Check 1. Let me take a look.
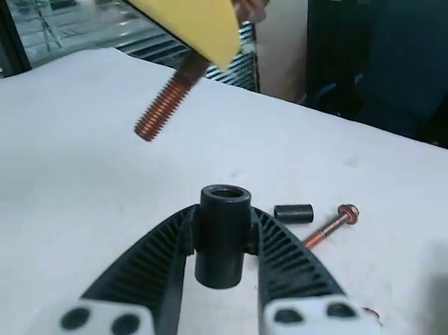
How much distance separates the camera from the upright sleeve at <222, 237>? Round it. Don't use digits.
twelve centimetres
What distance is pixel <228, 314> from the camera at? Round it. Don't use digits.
twenty-three centimetres
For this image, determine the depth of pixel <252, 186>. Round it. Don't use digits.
thirty-six centimetres
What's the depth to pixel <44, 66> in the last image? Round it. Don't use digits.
seventy centimetres
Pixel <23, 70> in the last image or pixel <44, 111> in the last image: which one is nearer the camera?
pixel <44, 111> in the last image
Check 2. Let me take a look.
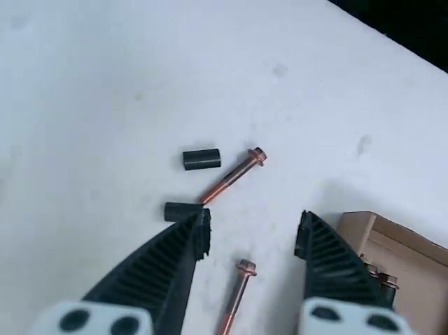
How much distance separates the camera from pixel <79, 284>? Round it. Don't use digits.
twenty-seven centimetres
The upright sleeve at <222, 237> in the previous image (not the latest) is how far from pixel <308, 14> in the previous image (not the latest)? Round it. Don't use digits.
one hundred fifty-two centimetres
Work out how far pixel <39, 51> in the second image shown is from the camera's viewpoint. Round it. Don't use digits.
twenty-nine centimetres
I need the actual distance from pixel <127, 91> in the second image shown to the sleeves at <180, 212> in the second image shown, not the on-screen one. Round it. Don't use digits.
twelve centimetres
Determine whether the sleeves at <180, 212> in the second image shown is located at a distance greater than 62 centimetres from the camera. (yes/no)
no
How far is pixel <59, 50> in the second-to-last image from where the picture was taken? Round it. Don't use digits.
seventy-three centimetres
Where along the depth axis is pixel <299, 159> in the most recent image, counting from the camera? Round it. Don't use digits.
thirty centimetres
